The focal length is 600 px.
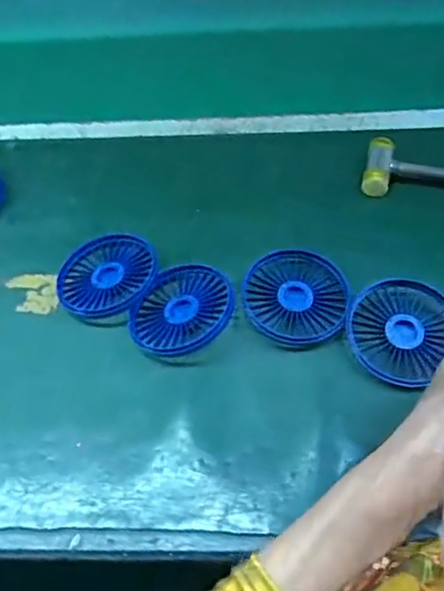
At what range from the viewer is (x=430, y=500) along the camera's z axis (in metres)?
0.32

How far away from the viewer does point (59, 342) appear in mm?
498

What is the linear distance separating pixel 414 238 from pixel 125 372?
28.2 cm

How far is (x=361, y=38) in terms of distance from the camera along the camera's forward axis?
74.6 cm

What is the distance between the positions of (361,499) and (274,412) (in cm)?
14.7

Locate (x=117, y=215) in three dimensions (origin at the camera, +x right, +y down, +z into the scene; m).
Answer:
(-0.095, -0.074, 0.548)

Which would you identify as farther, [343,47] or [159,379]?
[343,47]

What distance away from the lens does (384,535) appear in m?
0.33

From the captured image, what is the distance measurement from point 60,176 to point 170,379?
239 millimetres

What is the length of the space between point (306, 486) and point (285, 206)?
0.808 ft

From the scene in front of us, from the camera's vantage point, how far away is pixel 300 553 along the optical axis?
0.33m

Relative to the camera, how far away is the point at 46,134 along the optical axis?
0.64m

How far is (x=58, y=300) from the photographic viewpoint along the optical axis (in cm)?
51.3

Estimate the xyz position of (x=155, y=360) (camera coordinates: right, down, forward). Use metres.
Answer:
(-0.052, 0.051, 0.482)

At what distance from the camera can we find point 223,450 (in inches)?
18.18

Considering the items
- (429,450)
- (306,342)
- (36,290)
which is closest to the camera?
(429,450)

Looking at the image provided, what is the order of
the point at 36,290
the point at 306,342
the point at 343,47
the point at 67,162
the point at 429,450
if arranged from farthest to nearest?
1. the point at 343,47
2. the point at 67,162
3. the point at 36,290
4. the point at 306,342
5. the point at 429,450

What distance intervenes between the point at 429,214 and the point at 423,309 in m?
0.11

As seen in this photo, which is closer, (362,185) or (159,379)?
(159,379)

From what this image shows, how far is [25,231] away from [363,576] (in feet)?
1.33

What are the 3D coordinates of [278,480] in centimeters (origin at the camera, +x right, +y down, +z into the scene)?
(4.1, 13.3, 44.9)

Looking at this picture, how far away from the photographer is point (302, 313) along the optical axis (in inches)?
19.28

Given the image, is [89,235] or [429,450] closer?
[429,450]
